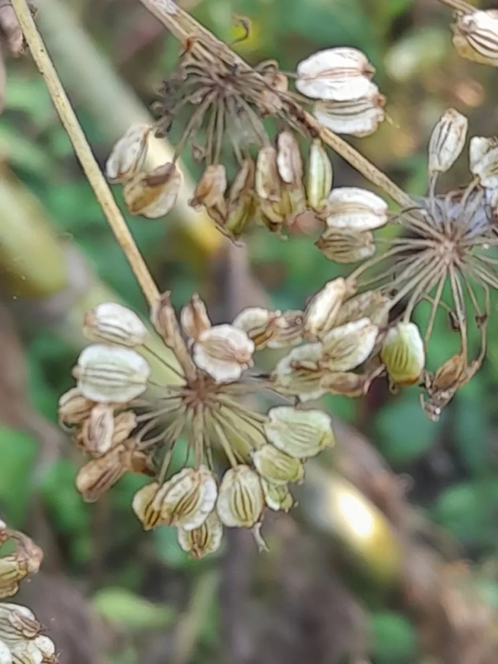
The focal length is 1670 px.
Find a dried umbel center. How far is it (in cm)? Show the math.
Pixel: (201, 413)
Endpoints: (80, 448), (367, 354)
Span in the image = √((367 - 80)² + (448 - 354)²) = 302 px
Real span ≈ 2.2 cm
Depth = focal length · real span / span in the image = 1670 · 2.2 / 302 = 12.2 cm
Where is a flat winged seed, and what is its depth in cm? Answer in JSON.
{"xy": [334, 74], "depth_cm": 12.3}
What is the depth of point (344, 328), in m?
0.118
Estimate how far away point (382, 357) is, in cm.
12.0
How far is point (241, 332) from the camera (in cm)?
11.8
